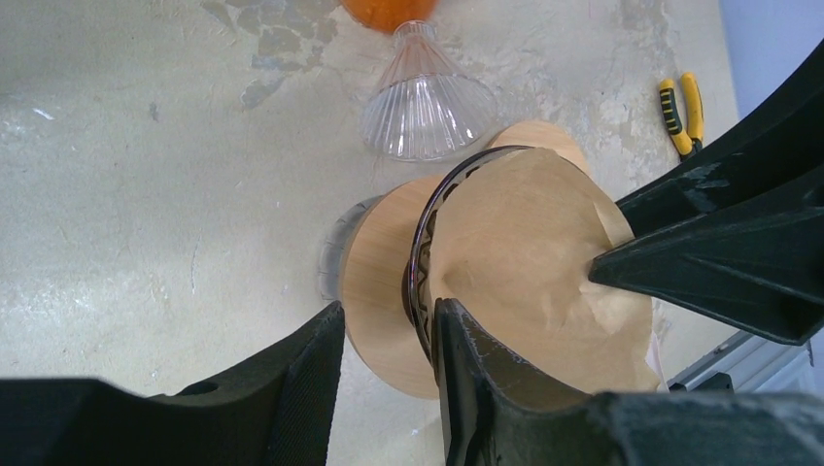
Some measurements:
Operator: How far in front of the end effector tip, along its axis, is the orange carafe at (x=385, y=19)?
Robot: About 0.24 meters.
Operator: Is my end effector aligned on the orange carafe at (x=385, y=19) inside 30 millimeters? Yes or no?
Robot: Yes.
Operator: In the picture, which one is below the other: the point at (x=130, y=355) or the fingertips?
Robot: The point at (x=130, y=355).
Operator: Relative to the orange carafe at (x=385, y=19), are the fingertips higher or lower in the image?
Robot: Lower.
